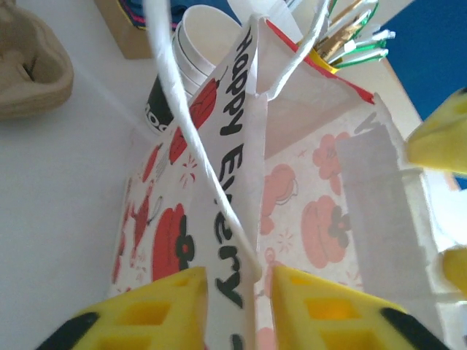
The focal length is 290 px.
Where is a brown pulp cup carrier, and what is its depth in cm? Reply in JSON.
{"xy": [36, 68], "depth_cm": 29.4}
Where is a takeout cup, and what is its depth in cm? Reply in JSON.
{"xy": [206, 33], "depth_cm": 28.3}
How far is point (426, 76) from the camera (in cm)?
62.8
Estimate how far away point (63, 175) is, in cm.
30.8
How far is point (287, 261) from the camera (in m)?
0.257
